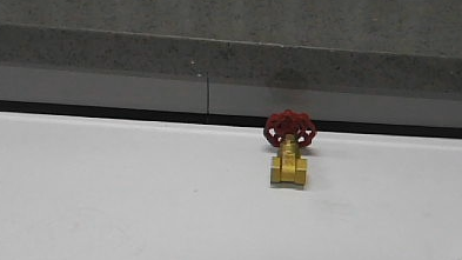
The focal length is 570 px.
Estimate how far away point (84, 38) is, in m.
0.56
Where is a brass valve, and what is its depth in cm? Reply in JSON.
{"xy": [289, 131], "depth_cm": 57.2}
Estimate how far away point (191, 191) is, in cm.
53.2
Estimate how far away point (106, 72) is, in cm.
58.4
